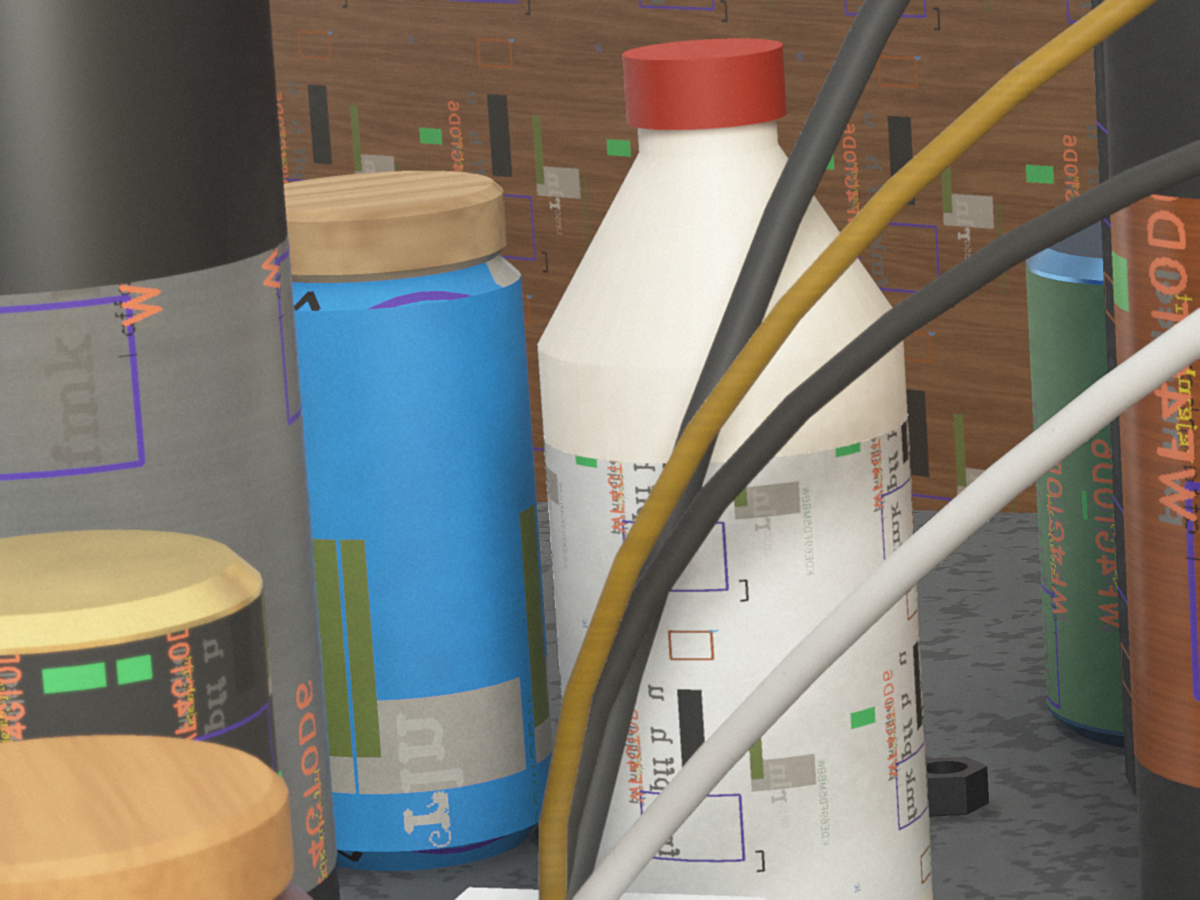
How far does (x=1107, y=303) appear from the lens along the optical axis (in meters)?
1.012

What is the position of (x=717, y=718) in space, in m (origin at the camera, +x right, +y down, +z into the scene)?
(0.022, 0.050, 0.886)

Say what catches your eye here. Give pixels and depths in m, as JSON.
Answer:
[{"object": "bottle", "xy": [774, 542], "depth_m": 0.880}, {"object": "nut", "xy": [956, 785], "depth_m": 1.018}]

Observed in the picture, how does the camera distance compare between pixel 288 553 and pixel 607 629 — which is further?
pixel 288 553

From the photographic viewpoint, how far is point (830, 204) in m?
5.001

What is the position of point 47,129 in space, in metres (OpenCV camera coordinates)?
(-0.093, -0.054, 0.804)

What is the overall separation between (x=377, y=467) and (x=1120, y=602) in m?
0.165

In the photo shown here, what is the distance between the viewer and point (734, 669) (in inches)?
34.81

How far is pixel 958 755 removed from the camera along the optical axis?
1.066 meters

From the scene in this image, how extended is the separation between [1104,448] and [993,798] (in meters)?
0.081

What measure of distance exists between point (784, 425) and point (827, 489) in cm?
7.6

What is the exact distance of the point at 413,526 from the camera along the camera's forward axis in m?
0.985

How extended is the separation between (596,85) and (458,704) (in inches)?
166.29

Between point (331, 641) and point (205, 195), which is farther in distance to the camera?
point (331, 641)

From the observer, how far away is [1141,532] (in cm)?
88.7

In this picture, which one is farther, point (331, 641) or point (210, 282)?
point (331, 641)

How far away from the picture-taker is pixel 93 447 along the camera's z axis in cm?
81.5

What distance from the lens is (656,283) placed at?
34.69 inches
